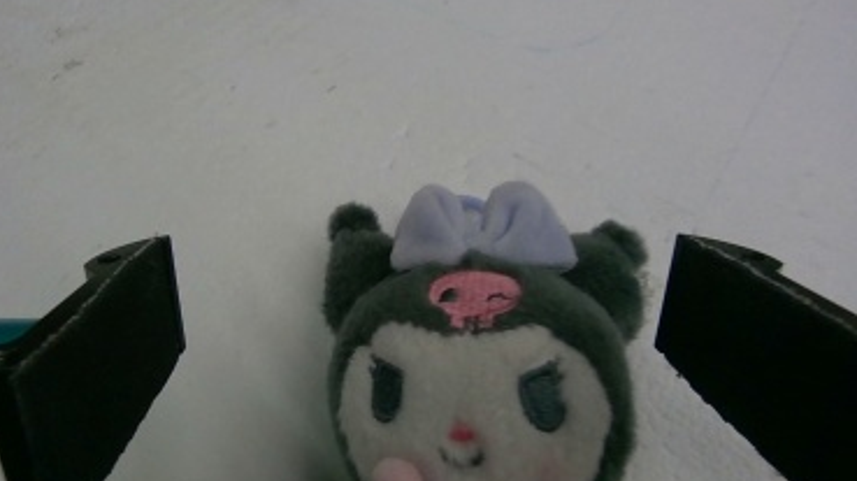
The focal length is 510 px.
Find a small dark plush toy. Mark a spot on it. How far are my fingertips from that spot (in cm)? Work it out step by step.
Where the fingertips would meet: at (403, 263), depth ≈ 11.2 cm
Small dark plush toy: at (481, 307), depth ≈ 9.9 cm
Ahead = object depth - fingertip depth = 9.9 - 11.2 = -1.3 cm
Right of the fingertips ≈ 1.4 cm
Down from the fingertips ≈ 0.8 cm
Total distance = √(ahead² + right² + down²) = √((-1.3)² + 1.4² + 0.8²) = 2.1 cm
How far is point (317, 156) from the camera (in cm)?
19.8
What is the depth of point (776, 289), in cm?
6.9
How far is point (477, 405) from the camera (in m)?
0.086
